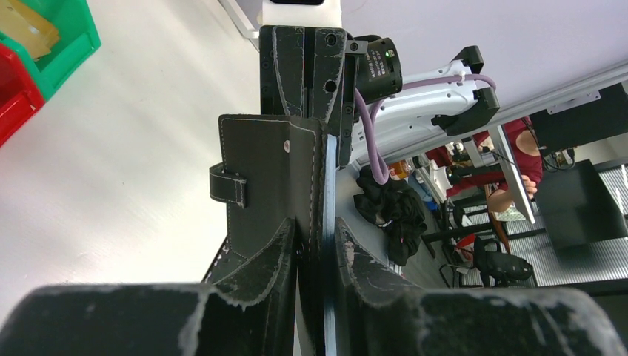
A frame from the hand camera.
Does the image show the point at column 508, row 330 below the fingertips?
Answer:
yes
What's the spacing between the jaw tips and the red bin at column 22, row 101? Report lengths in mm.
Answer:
373
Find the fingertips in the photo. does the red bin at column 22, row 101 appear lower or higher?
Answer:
higher
